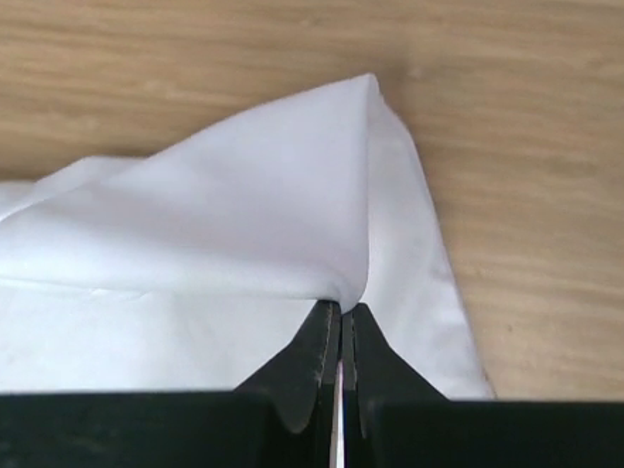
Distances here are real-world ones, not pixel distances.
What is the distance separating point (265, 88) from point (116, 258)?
9.4 centimetres

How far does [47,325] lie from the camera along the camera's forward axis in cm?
27.0

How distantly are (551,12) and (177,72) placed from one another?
0.150 m

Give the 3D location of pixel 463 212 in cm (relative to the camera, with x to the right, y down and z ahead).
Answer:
(6.0, -0.8, 21.8)

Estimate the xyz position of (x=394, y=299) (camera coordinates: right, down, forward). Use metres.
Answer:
(0.034, 0.027, 0.226)

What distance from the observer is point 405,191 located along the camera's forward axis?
0.221 meters

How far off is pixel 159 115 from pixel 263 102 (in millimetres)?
46

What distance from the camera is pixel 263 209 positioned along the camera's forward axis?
0.758ft

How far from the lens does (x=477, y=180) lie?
0.215 meters

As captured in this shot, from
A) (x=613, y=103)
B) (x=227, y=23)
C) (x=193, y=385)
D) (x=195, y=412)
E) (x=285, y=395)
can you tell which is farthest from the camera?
(x=193, y=385)

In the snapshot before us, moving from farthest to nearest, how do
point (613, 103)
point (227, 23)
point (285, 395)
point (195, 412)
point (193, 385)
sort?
point (193, 385) > point (227, 23) > point (613, 103) > point (285, 395) > point (195, 412)

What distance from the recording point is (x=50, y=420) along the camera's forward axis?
35mm

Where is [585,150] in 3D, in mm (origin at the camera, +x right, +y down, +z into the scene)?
(105, -32, 206)

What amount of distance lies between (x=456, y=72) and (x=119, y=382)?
0.203 m

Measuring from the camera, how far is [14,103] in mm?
253

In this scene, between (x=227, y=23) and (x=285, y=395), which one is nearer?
(x=285, y=395)

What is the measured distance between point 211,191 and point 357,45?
8.4 cm

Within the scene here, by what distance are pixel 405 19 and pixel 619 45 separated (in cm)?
8.1

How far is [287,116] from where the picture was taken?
226 mm

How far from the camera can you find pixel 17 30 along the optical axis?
0.817 feet

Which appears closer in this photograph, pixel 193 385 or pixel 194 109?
pixel 194 109

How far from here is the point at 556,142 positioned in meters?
0.208

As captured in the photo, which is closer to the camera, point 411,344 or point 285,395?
point 285,395
